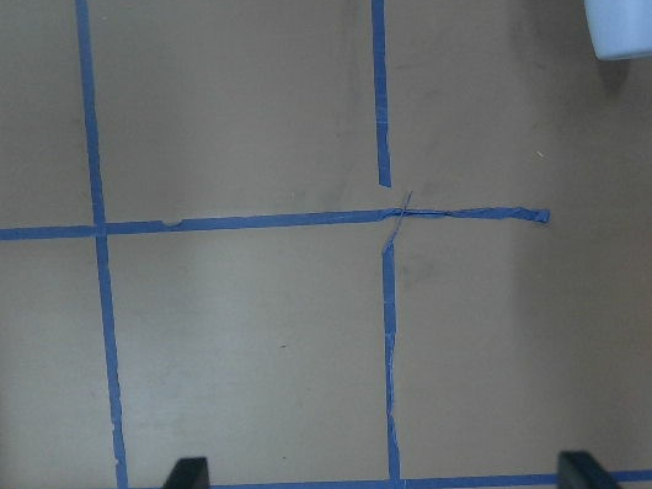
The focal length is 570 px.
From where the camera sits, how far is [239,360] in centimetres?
49.6

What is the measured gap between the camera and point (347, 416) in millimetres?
496

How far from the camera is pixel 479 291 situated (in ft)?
1.581

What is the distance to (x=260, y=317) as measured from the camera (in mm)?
492

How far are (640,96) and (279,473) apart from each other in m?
0.442

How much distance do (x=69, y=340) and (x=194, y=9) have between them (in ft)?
0.987

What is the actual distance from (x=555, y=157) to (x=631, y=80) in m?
0.086

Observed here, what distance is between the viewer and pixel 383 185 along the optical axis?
1.567ft

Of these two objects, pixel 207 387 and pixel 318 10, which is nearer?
pixel 318 10

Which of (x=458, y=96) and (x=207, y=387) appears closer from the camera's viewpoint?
(x=458, y=96)

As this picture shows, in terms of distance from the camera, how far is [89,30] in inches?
18.79

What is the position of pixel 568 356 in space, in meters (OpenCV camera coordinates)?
(0.208, 0.096, 0.483)

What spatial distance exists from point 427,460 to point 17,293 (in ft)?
1.267

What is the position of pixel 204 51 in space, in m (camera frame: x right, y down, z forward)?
(-0.099, -0.158, 0.475)

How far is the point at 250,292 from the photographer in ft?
1.608

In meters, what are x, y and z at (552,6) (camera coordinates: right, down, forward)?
(0.183, -0.191, 0.462)

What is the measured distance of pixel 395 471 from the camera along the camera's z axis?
1.635ft

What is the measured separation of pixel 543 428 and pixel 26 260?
47.1 cm

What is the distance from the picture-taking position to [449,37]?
46.5 cm

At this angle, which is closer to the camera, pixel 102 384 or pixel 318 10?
pixel 318 10

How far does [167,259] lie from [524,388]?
0.327 m
